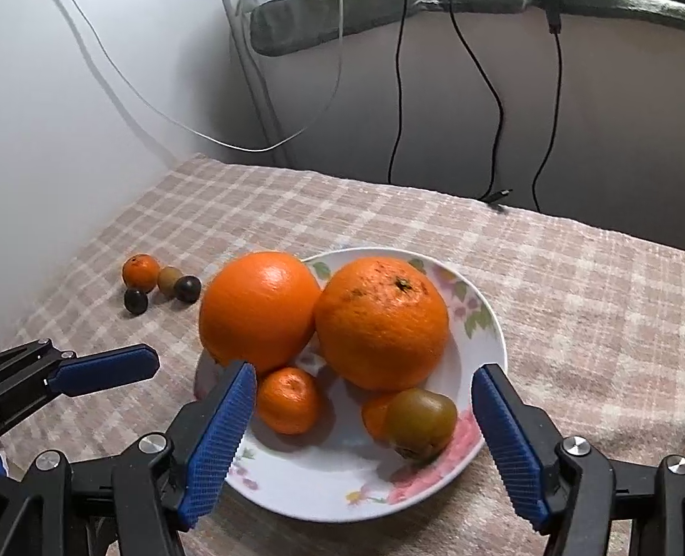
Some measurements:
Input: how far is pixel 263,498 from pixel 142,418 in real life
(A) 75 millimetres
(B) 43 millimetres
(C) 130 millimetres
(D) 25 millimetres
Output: (C) 130 millimetres
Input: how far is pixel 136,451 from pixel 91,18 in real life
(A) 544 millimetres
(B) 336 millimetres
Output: (A) 544 millimetres
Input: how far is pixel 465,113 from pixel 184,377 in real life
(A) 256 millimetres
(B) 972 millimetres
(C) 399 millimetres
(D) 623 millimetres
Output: (C) 399 millimetres
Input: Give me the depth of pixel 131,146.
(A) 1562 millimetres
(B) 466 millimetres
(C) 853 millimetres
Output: (B) 466 millimetres
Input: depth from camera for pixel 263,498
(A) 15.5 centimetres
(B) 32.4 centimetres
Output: (A) 15.5 centimetres
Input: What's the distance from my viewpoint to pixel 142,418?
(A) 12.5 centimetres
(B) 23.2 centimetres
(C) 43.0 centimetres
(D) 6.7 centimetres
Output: (B) 23.2 centimetres
